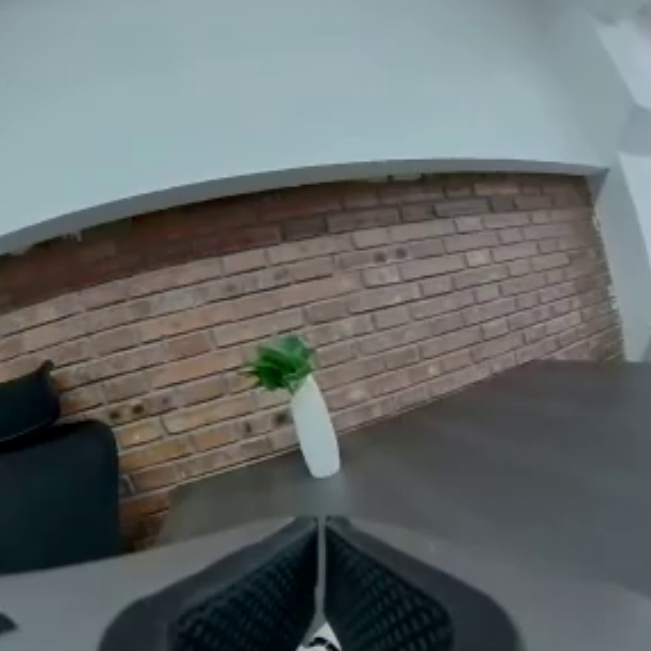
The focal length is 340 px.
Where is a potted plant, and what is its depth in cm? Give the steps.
Pixel: (281, 365)
Edge pixels: (269, 344), (338, 454)
Apparent size = sqrt((338 - 269)^2 + (454 - 344)^2) = 130 px
True size: about 26.1 cm
Depth = focal length * true size / apparent size = 340 * 26.1 / 130 = 68.3 cm
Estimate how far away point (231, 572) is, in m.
0.075
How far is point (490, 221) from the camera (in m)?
1.079
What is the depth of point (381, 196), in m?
0.973
